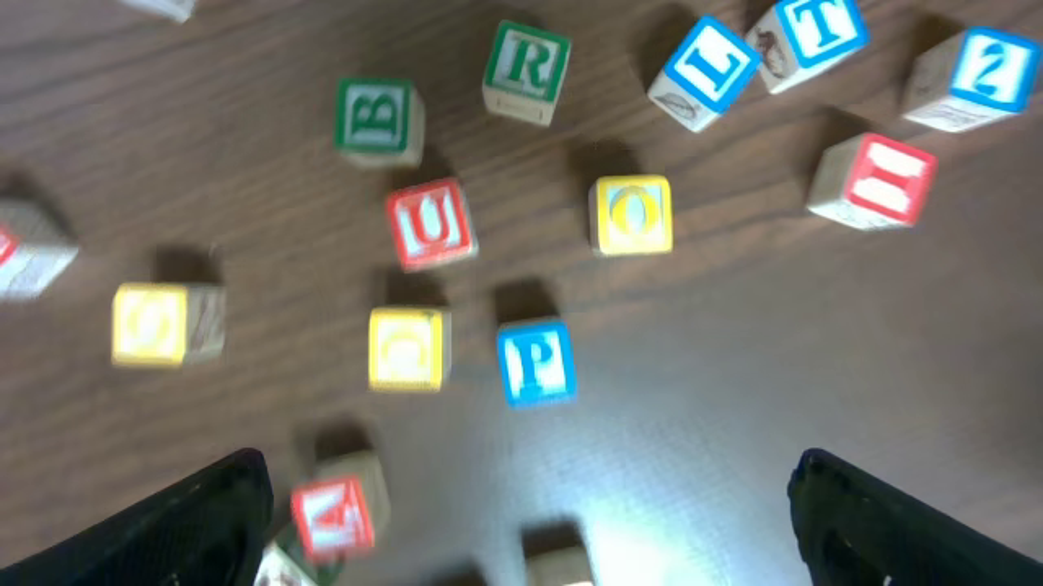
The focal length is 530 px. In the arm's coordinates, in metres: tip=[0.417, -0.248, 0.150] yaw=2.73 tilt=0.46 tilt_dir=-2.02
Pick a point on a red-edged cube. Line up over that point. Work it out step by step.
Red-edged cube: at (429, 217)
Where the gripper would land: (516, 376)
Offset right in the picture ≈ -0.036 m
Offset up in the picture ≈ 0.064 m
Picture right, in the arm's axes = (cos(yaw), sin(yaw)) = (cos(2.73), sin(2.73)) = (-0.916, 0.400)
Picture up, in the arm's axes = (-sin(yaw), cos(yaw)) = (-0.400, -0.916)
Move = offset right · picture right + offset up · picture up = -0.036 · (-0.916, 0.400) + 0.064 · (-0.400, -0.916) = (0.007, -0.073) m
Target = tip + move = (0.417, -0.248) + (0.007, -0.073) = (0.424, -0.321) m
Distance to move = √(0.007² + (-0.073)²) = 0.073 m
Already lined up (within 0.02 m)? 0.073 ≥ 0.02, so no
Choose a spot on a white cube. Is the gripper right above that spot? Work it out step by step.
White cube: at (968, 88)
Where the gripper would land: (516, 376)
Offset right in the picture ≈ 0.184 m
Offset up in the picture ≈ 0.119 m
Picture right, in the arm's axes = (cos(yaw), sin(yaw)) = (cos(2.73), sin(2.73)) = (-0.916, 0.400)
Picture up, in the arm's axes = (-sin(yaw), cos(yaw)) = (-0.400, -0.916)
Move = offset right · picture right + offset up · picture up = 0.184 · (-0.916, 0.400) + 0.119 · (-0.400, -0.916) = (-0.216, -0.035) m
Target = tip + move = (0.417, -0.248) + (-0.216, -0.035) = (0.201, -0.283) m
Distance to move = √((-0.216)² + (-0.035)²) = 0.219 m
Lined up (within 0.02 m)? 0.219 ≥ 0.02, so no
